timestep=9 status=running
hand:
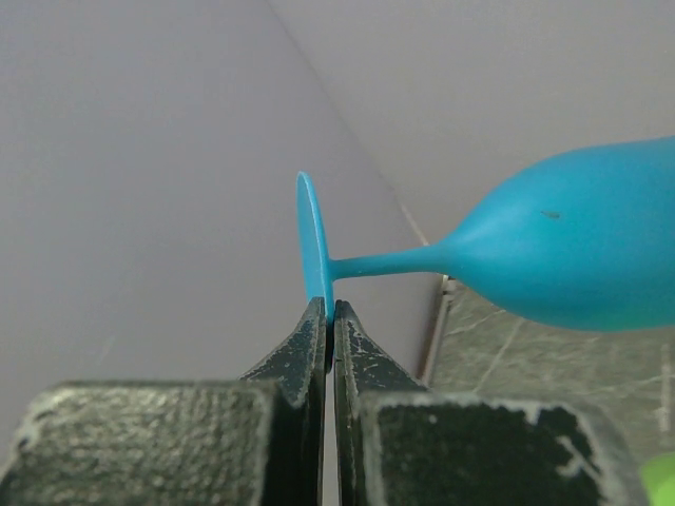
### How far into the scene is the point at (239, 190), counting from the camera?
37.7 centimetres.

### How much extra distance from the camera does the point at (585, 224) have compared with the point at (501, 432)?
About 10.5 centimetres.

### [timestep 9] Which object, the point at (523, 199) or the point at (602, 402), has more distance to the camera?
It's the point at (602, 402).

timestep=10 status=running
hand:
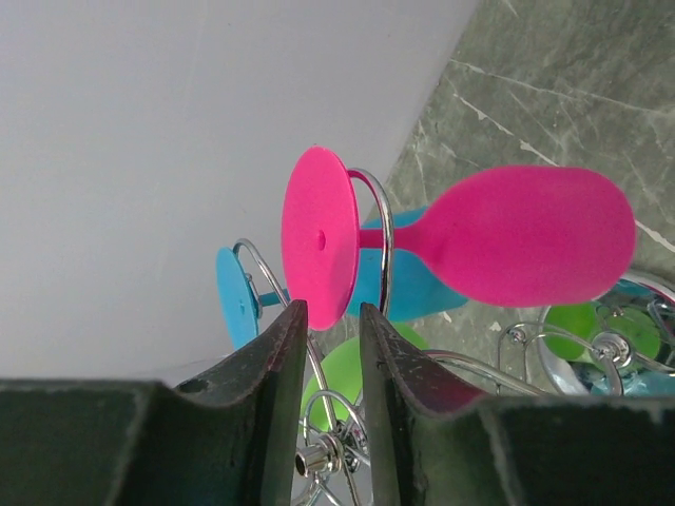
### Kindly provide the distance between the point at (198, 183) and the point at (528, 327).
Straight line: 41.0 centimetres.

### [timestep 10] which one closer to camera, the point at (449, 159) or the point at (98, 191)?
The point at (98, 191) is the nearer one.

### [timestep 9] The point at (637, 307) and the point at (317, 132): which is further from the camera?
The more distant is the point at (317, 132).

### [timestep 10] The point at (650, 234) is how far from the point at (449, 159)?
Roughly 24.2 centimetres in a straight line.

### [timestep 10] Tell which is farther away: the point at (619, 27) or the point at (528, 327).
My answer is the point at (528, 327).

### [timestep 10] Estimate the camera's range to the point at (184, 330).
About 65.4 centimetres.

